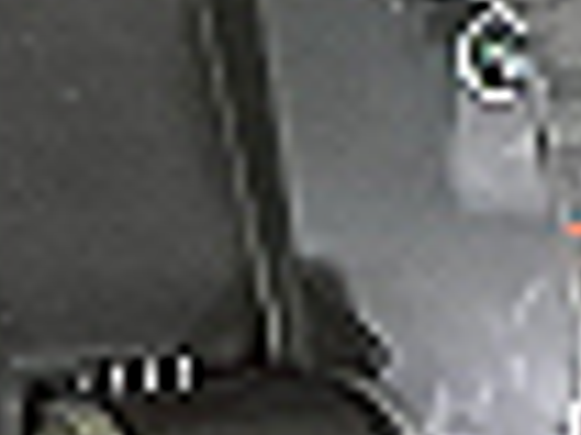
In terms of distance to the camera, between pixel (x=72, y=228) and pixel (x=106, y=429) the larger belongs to pixel (x=72, y=228).
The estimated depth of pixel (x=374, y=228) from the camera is 0.60 m.
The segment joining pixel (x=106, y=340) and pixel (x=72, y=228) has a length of 0.06 m.
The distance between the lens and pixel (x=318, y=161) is 0.58 m.
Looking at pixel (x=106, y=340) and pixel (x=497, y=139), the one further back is pixel (x=497, y=139).
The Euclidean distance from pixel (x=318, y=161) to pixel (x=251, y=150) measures 0.04 m.
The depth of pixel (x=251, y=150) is 0.58 m.
